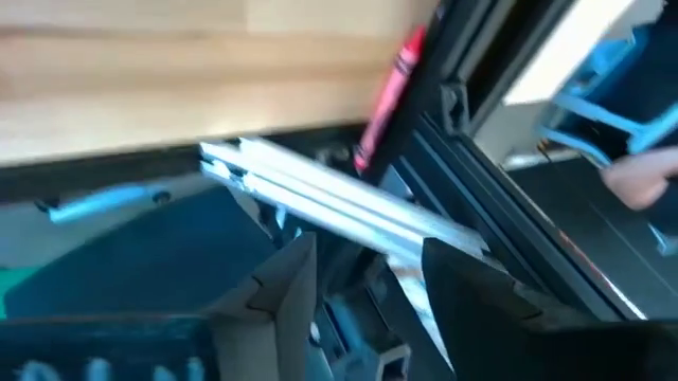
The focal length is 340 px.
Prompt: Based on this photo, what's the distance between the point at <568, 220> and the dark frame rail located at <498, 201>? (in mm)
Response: Between the point at <568, 220> and the dark frame rail located at <498, 201>, the distance is 3024 mm.

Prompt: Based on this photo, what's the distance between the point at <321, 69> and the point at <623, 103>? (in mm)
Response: Between the point at <321, 69> and the point at <623, 103>, the distance is 1464 mm.

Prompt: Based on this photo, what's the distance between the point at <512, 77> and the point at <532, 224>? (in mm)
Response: Between the point at <512, 77> and the point at <532, 224>, the distance is 94 mm.

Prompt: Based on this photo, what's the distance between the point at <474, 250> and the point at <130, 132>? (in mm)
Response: Between the point at <474, 250> and the point at <130, 132>, the distance is 158 mm.

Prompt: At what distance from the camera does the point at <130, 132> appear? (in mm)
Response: By my estimate, the point at <130, 132> is 137 mm from the camera.

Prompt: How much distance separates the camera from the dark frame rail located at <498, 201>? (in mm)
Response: The dark frame rail located at <498, 201> is at a depth of 156 mm.

